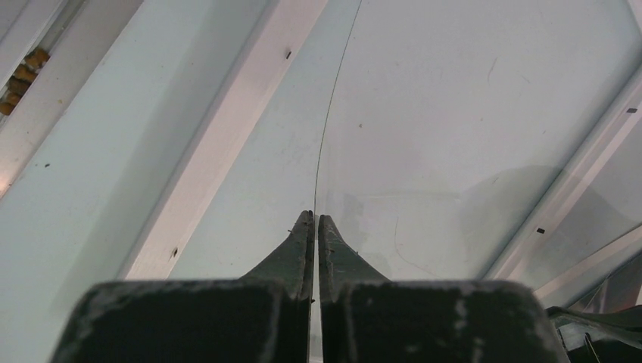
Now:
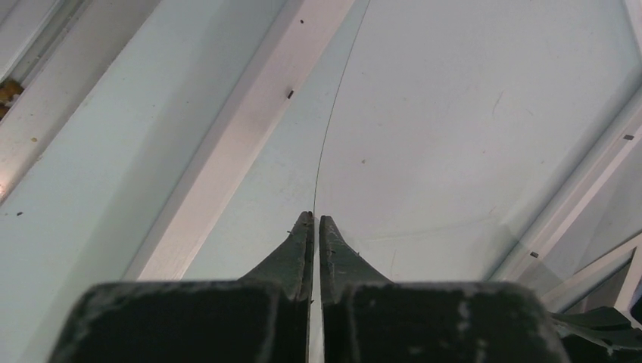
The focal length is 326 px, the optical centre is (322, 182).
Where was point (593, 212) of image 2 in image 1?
[606, 187]
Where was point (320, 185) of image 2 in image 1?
[320, 149]
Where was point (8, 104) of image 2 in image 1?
[37, 71]
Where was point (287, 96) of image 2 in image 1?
[285, 57]
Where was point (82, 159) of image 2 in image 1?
[101, 119]
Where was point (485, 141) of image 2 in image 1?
[483, 108]
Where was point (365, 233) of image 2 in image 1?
[367, 200]
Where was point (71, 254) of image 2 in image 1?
[92, 209]
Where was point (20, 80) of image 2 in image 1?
[48, 49]
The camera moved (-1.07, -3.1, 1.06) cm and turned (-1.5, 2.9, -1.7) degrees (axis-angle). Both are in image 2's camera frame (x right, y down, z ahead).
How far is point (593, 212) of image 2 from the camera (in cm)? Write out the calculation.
Same point in image 1: (606, 187)
Lens distortion: small
Without the rotation = (606, 187) rotated by (1.5, -2.9, 1.7) degrees = (578, 186)
Shift in y = 186 - 212 = -26 px
Pixels from centre = 186 - 182 = 4 px
Depth = (focal length * move down - pixels from centre * move ahead) / shift = (326 * (-3.1) - 4 * 1.06) / (-26) = (-1010.6 - 4.24) / (-26) = -1014.84 / (-26) = 39.0 cm
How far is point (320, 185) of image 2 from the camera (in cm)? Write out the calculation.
Same point in image 1: (320, 149)
Lens distortion: small
Without the rotation = (320, 149) rotated by (1.5, -2.9, 1.7) degrees = (305, 140)
Shift in y = 140 - 185 = -45 px
Pixels from centre = 140 - 182 = -42 px
Depth = (focal length * move down - pixels from centre * move ahead) / shift = (326 * (-3.1) - (-42) * 1.06) / (-45) = (-1010.6 - (-44.52)) / (-45) = -966.08 / (-45) = 21.5 cm
